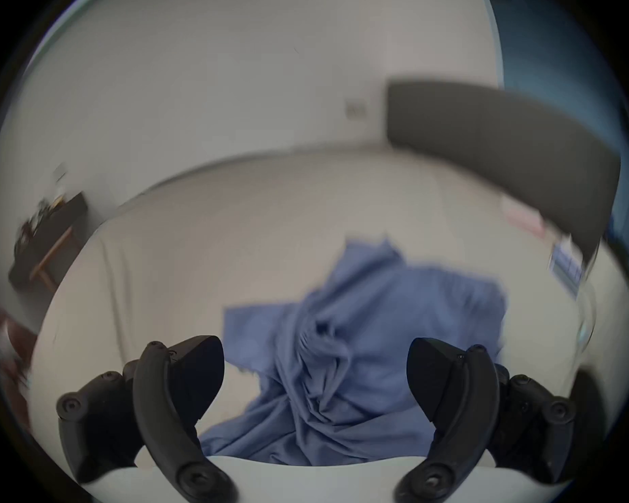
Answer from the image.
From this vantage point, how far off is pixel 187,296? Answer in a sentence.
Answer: Relative to the camera, pixel 187,296 sits at a depth of 29.6 cm.
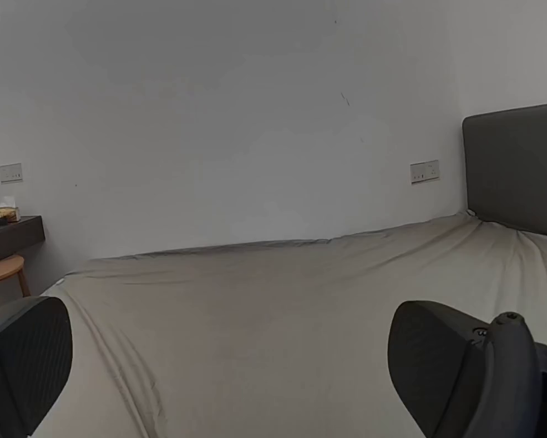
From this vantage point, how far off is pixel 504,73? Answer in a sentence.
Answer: Relative to the camera, pixel 504,73 sits at a depth of 110.5 cm.
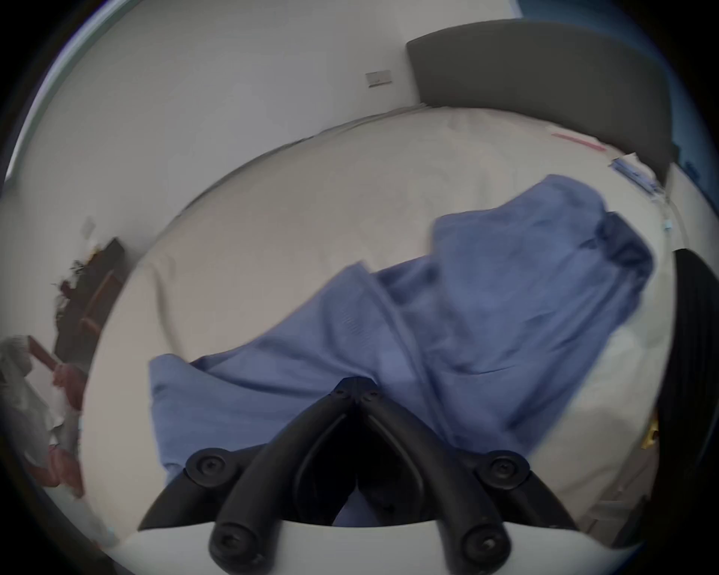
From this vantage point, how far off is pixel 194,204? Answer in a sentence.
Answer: Relative to the camera, pixel 194,204 sits at a depth of 90.7 cm.
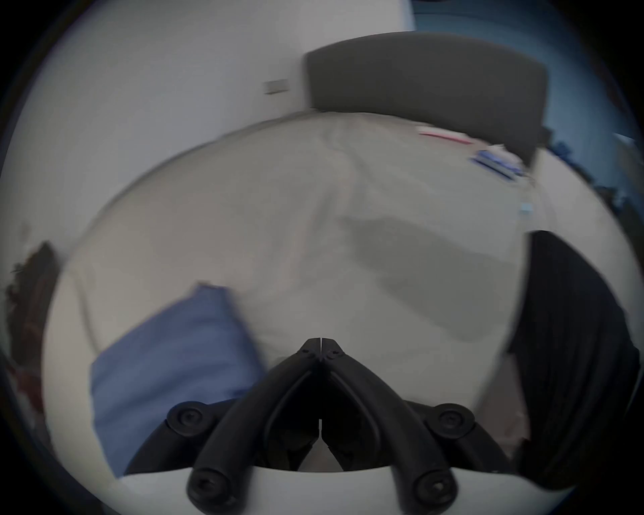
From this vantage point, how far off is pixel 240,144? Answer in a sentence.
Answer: Relative to the camera, pixel 240,144 sits at a depth of 64.2 cm.
